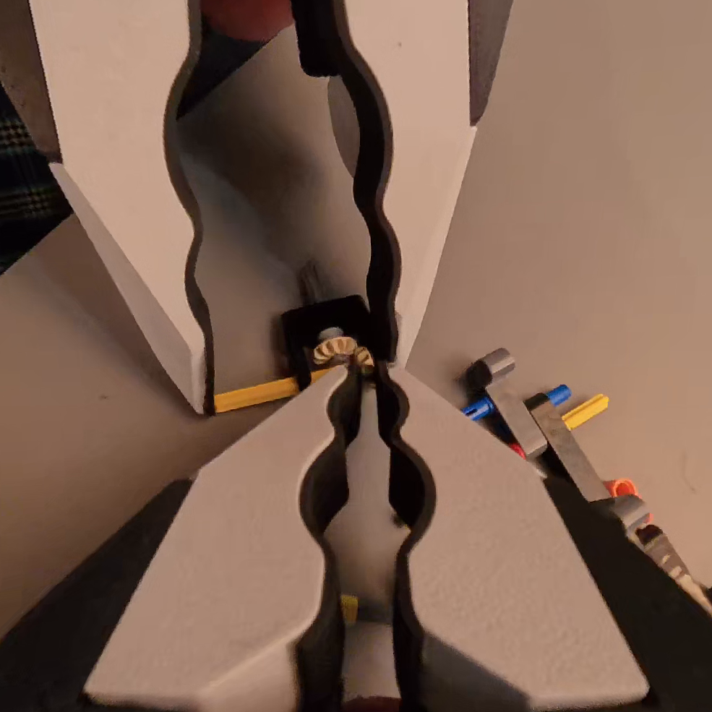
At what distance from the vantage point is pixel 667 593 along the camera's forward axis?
71mm

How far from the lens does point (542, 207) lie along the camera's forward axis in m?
0.197

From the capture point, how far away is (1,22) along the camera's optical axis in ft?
0.333

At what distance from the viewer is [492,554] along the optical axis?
0.078 meters

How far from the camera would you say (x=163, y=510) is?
0.086m

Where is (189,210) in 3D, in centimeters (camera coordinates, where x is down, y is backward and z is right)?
(-2.8, -12.4, -3.3)

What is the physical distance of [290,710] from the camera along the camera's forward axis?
6.7cm

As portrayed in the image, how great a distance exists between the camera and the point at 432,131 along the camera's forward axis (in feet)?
0.423

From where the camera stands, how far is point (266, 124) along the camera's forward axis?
0.621ft

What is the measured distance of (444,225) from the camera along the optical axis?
0.457 ft
